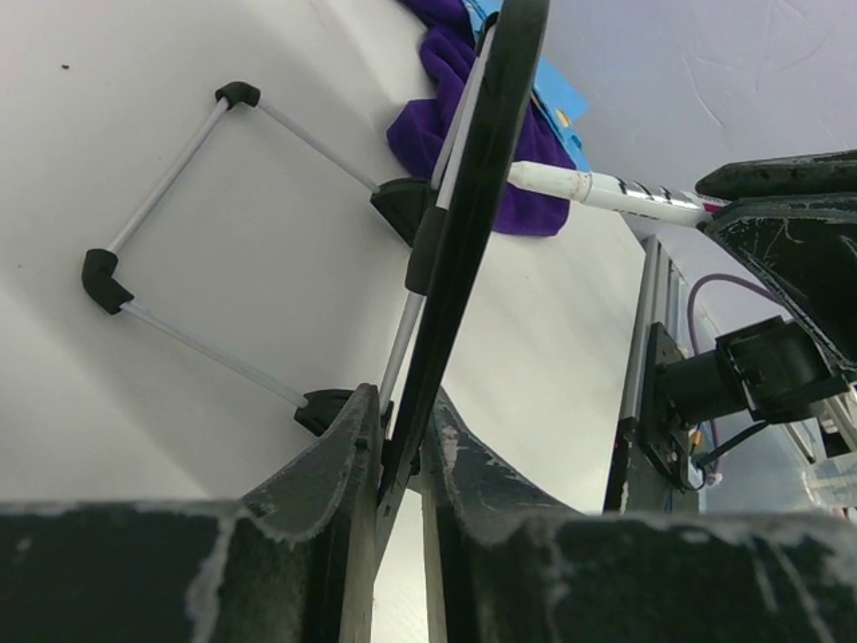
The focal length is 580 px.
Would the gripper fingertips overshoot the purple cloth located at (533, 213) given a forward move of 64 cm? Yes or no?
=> yes
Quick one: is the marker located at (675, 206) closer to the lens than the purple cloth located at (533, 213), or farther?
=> closer
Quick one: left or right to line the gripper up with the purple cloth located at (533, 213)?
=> right
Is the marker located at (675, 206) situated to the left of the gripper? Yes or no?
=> no
